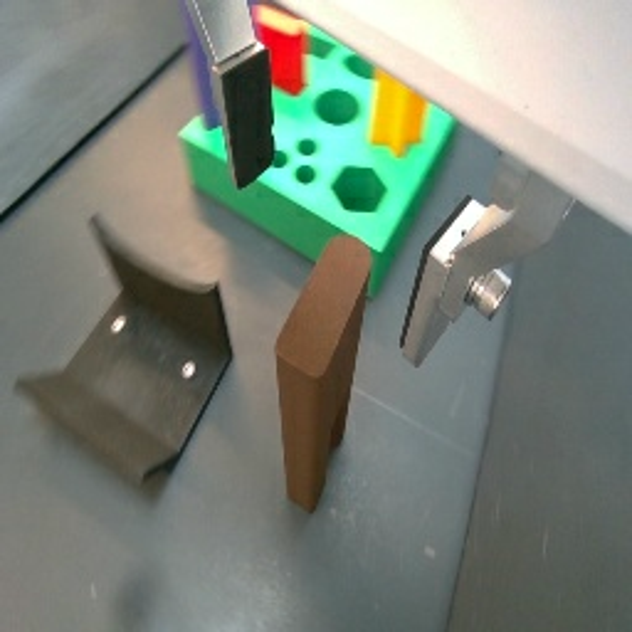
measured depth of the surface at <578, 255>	32.6 cm.
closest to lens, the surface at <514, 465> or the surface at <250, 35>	The surface at <250, 35>.
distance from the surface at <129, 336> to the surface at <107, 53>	32.4 cm.
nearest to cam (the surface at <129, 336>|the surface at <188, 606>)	The surface at <188, 606>.
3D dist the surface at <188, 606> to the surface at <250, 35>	25.4 cm.
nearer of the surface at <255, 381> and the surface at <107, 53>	The surface at <255, 381>.
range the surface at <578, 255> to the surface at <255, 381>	28.7 cm.
